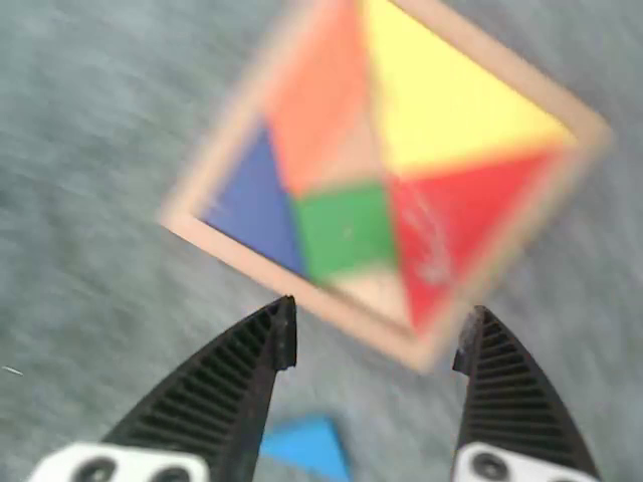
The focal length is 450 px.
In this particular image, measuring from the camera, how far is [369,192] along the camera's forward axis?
0.169 m

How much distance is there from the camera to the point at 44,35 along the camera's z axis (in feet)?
0.538

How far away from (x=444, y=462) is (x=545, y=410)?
0.443 ft

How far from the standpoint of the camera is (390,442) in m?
0.203

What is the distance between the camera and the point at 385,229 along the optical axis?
172 millimetres

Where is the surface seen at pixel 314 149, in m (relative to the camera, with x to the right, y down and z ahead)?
(-0.006, -0.034, 0.166)

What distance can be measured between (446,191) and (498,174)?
20 mm

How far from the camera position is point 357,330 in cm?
18.3

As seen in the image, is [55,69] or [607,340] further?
[607,340]

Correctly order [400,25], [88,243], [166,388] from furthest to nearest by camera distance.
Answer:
[88,243] → [400,25] → [166,388]

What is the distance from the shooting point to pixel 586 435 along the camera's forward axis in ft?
0.672

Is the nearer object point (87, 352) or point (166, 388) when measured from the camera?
point (166, 388)

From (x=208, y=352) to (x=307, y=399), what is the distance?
0.353ft

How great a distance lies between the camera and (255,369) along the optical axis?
3.95 inches

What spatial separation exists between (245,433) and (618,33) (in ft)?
0.615

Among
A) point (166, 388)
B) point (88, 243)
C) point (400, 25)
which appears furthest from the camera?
point (88, 243)

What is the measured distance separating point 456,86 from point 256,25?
75 mm

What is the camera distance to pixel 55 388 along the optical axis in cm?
19.3

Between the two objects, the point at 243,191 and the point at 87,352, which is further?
the point at 87,352

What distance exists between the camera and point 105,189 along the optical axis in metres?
0.176

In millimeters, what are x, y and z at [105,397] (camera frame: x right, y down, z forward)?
(-97, 67, 195)

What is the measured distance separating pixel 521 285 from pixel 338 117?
4.01 inches

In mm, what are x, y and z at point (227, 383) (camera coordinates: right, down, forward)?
(-21, 29, 94)
